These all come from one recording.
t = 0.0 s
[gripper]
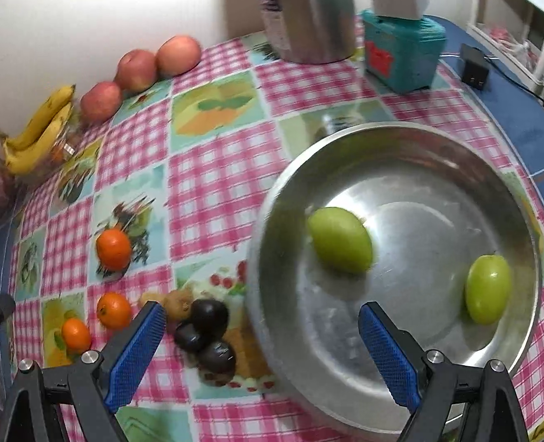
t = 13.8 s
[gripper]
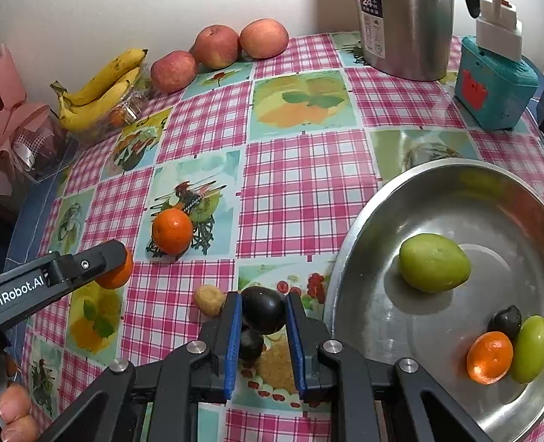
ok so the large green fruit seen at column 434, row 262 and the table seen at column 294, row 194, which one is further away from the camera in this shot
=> The table.
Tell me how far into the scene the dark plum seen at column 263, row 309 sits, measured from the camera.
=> 5 inches.
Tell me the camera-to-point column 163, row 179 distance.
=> 11 inches.
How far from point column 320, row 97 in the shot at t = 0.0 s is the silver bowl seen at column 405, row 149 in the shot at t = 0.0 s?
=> 4 inches.
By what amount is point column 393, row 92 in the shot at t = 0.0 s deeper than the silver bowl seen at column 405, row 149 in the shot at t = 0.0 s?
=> 2 inches.
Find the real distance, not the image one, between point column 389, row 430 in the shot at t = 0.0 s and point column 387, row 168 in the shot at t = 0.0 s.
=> 8 inches.
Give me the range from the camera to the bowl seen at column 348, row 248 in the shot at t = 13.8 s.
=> 6 inches.
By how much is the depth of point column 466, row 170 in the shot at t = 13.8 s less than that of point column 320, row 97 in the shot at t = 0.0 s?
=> 4 inches.
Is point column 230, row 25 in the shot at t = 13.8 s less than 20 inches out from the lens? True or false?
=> True.
